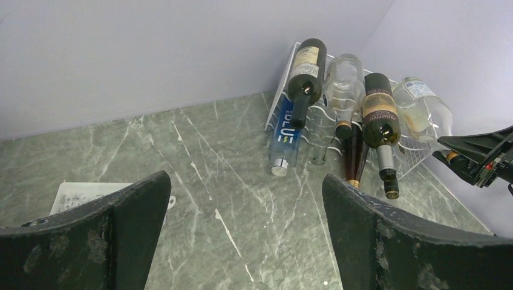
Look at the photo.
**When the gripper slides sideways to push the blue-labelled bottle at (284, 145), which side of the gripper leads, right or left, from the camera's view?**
Right

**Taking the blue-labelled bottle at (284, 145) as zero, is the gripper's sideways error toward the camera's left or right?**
Left

